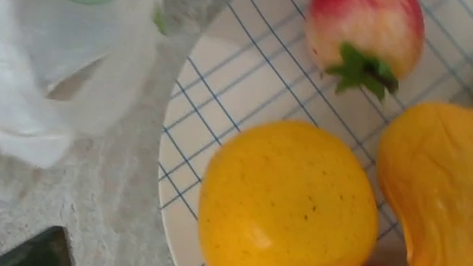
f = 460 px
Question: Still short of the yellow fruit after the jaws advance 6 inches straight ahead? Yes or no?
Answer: No

